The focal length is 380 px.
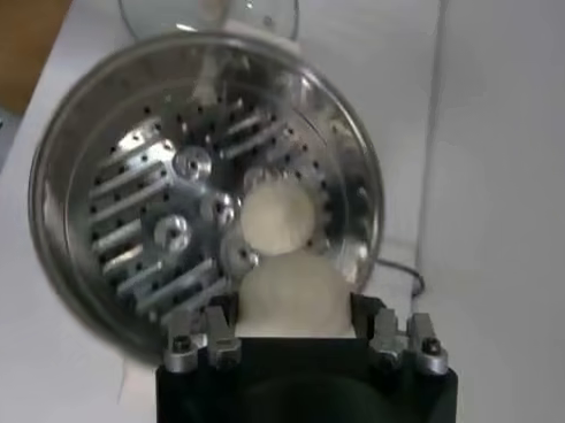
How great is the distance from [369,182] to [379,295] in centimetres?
25.1

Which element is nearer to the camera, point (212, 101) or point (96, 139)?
point (96, 139)

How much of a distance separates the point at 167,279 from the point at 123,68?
194 mm

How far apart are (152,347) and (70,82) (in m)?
0.41

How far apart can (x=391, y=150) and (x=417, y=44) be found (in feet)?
0.74

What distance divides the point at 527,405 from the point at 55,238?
0.62 m

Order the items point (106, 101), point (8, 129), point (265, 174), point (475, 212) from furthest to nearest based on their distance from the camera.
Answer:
point (8, 129) > point (475, 212) > point (265, 174) > point (106, 101)

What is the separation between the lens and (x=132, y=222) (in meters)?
0.36

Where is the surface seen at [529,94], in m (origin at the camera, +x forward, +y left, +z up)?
(0.673, -0.433, 0.204)

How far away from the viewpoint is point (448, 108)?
0.65 metres

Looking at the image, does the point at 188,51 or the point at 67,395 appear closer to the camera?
the point at 188,51

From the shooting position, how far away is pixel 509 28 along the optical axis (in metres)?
0.71

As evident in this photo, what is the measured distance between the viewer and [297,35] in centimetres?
63.6

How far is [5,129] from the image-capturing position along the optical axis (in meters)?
0.98

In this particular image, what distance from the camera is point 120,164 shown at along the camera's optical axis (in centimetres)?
37.1

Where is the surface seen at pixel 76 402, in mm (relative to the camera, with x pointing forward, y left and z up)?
(440, 243, -226)

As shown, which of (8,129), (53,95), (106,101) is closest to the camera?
(106,101)

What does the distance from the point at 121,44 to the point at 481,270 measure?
631 mm

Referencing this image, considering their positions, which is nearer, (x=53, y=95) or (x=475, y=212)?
(x=53, y=95)

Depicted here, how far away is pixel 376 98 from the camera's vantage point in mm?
650

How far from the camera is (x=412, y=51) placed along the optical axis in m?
0.69

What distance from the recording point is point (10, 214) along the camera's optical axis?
18.49 inches

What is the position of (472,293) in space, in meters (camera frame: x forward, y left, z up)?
(0.563, -0.280, -0.121)
